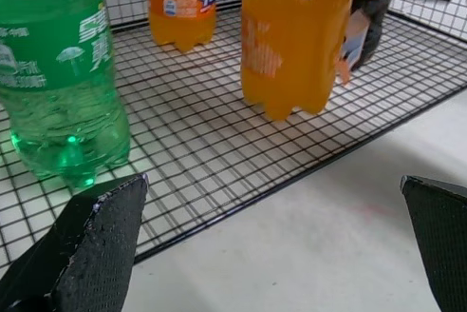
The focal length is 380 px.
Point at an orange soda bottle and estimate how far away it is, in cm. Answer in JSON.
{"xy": [295, 0], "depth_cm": 20.6}
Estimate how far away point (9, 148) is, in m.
0.235
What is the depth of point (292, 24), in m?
0.215
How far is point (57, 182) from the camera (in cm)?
21.5
